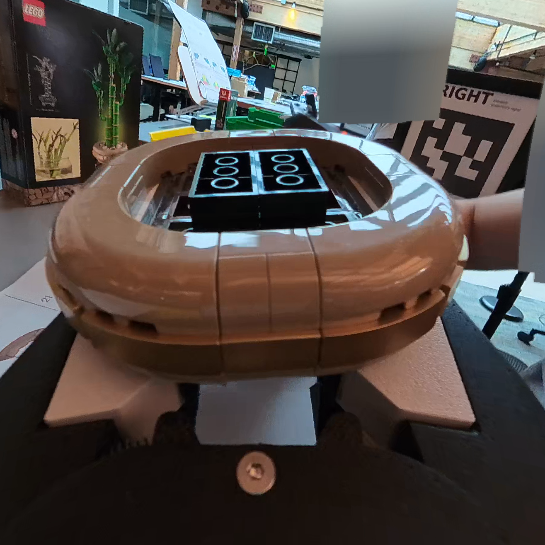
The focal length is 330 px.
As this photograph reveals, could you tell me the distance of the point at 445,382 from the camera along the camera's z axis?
2.74 inches

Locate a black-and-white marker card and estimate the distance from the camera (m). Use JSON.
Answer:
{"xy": [467, 148], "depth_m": 0.634}

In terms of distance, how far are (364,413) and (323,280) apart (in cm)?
3.3

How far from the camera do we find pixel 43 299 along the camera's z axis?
0.30m

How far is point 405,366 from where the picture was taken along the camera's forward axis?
0.07m

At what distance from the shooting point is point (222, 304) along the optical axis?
0.181 feet

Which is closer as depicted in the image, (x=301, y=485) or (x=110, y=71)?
(x=301, y=485)

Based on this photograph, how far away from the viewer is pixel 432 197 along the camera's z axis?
7.4cm

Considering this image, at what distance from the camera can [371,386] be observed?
6.9 cm

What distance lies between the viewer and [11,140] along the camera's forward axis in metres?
0.41

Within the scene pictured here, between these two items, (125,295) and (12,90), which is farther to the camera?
(12,90)

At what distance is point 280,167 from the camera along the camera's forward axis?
3.54 inches

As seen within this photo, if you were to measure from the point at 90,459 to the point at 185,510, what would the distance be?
2.0cm

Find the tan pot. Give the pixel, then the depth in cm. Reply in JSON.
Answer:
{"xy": [256, 277], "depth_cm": 5.5}

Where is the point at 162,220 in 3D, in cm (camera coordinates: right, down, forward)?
(-3.0, -1.4, 8.9)

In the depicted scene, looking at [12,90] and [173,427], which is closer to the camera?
[173,427]

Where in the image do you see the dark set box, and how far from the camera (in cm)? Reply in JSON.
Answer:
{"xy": [62, 83], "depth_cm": 41.4}

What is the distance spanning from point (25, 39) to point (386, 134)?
648 mm

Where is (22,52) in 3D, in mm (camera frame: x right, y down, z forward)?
(-293, -260, 364)

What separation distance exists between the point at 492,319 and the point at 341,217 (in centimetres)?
104.4
